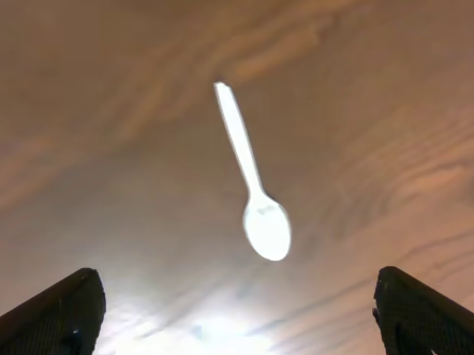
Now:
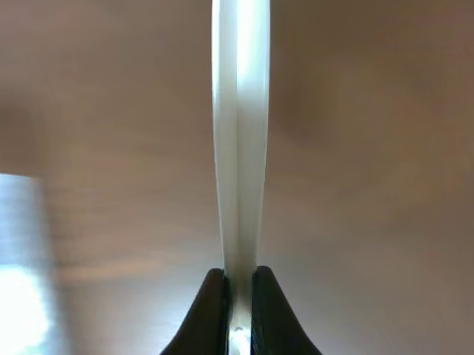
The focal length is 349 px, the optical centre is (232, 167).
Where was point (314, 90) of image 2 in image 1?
[24, 17]
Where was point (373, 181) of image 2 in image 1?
[110, 100]
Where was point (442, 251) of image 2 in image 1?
[189, 150]
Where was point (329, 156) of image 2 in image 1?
[59, 83]
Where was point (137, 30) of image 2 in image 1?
out of view
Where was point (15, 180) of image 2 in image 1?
out of view
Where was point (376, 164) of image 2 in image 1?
[109, 82]
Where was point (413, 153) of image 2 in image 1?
[141, 64]
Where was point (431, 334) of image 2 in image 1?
[197, 226]
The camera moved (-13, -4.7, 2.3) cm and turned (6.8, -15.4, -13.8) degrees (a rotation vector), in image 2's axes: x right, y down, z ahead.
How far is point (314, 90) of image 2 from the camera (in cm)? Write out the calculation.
Same point in image 1: (24, 17)
Lens distortion: small
Corrected for the turn = (24, 17) rotated by (-6.8, 15.4, 13.8) degrees = (171, 47)
Disparity in x = 171 - 314 = -143 px
Pixels from centre = 171 - 232 = -61 px
Depth = (focal length * move right - pixels from centre * move ahead) / disparity = (349 * (-13) - (-61) * 2.3) / (-143) = (-4537 - (-140.3)) / (-143) = -4396.7 / (-143) = 30.7 cm
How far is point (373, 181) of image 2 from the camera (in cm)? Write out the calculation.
Same point in image 1: (110, 100)
Lens distortion: small
Corrected for the turn = (110, 100) rotated by (-6.8, 15.4, 13.8) degrees = (222, 130)
Disparity in x = 222 - 373 = -151 px
Pixels from centre = 222 - 232 = -10 px
Depth = (focal length * move right - pixels from centre * move ahead) / disparity = (349 * (-13) - (-10) * 2.3) / (-151) = (-4537 - (-23)) / (-151) = -4514 / (-151) = 29.9 cm
